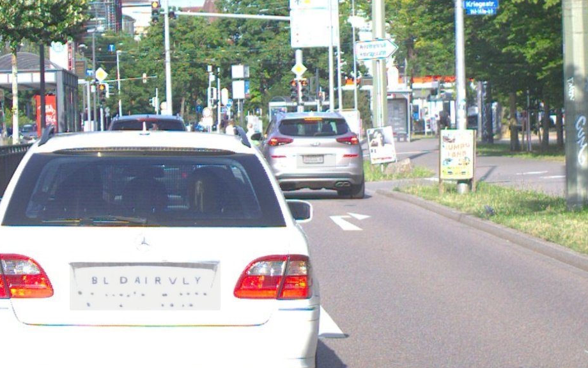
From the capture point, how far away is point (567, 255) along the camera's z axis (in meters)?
23.8

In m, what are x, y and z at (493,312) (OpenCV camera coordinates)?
(1.58, 1.01, 17.51)

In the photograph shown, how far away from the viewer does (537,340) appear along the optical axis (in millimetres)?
15249

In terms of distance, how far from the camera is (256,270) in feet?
33.1

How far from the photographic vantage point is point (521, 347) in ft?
48.4

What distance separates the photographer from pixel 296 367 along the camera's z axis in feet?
33.0

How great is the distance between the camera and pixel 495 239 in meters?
26.6

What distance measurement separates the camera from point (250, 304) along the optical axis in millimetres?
10073

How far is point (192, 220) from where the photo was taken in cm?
1025

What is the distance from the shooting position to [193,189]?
10.2 meters

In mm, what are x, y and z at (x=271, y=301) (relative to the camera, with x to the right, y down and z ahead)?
(-105, 538, 10167)

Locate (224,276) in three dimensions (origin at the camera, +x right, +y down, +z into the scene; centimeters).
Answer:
(-32, 42, 1006)
